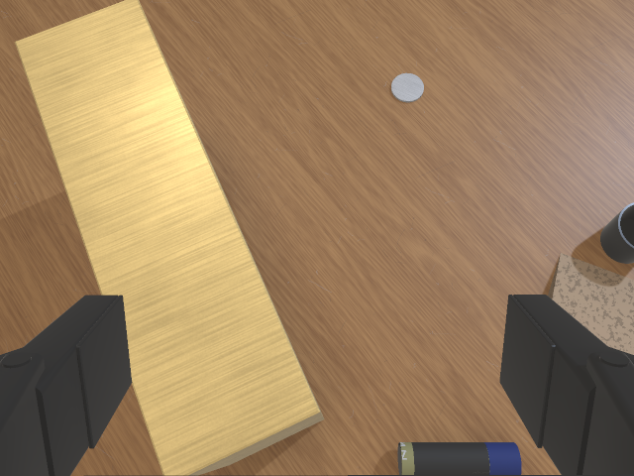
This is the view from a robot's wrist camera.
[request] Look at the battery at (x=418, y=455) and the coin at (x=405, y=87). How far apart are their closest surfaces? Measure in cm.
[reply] 24.3 centimetres
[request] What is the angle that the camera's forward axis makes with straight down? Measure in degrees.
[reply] 19°
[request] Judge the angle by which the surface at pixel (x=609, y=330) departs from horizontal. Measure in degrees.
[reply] 18°
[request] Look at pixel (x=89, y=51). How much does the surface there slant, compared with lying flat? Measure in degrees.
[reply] 0°
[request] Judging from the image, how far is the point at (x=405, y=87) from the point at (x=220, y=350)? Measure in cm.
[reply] 28.1 centimetres
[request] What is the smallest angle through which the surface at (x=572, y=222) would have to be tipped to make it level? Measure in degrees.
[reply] 0°
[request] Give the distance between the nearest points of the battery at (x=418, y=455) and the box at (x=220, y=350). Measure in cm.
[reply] 4.8 centimetres
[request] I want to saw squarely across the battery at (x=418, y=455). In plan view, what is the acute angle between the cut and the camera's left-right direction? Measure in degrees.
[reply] 86°
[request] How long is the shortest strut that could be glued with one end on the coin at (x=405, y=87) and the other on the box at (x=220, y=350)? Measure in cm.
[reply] 14.7 centimetres
